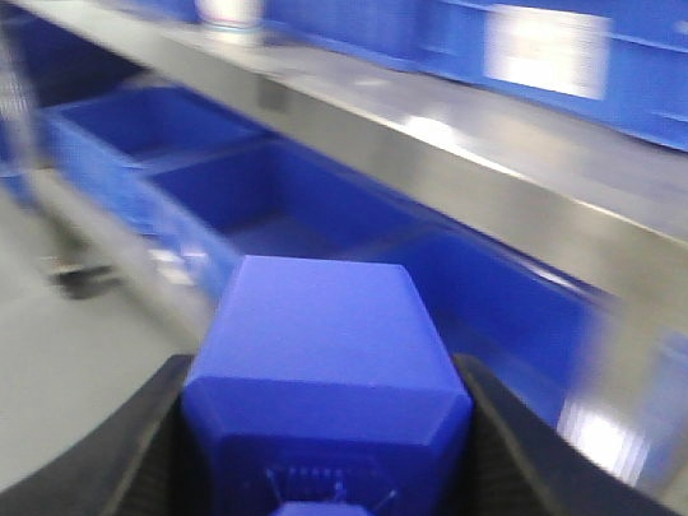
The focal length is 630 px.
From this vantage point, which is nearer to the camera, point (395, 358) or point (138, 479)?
point (138, 479)

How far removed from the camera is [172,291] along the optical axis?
116.5cm

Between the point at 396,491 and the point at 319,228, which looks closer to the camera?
the point at 396,491

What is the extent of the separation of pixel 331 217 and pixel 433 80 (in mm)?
636

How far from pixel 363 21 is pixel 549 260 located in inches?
16.69

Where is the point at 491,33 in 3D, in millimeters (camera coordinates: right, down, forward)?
(147, -224, 633)

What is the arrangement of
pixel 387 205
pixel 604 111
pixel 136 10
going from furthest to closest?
pixel 387 205, pixel 136 10, pixel 604 111

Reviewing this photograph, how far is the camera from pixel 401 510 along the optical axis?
0.095m

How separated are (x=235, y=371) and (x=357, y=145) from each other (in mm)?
490

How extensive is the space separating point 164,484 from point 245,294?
0.045 metres

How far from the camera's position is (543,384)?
94.4 centimetres

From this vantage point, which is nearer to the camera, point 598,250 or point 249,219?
point 598,250

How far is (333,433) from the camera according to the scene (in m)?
0.091

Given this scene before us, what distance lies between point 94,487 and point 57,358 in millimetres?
1636

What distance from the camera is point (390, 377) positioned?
0.101 meters

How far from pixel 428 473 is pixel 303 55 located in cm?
69.4

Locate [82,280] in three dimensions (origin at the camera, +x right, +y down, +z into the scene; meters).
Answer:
(-0.737, 0.065, 1.764)

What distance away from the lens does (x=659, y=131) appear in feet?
1.726

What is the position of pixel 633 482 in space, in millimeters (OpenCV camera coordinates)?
(188, 146, 423)

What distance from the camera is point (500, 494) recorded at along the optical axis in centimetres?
8.5

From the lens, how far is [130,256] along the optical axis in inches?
49.89

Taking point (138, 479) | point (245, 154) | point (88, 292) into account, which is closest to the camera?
point (138, 479)

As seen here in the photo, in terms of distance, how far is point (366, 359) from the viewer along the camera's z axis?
0.343 ft
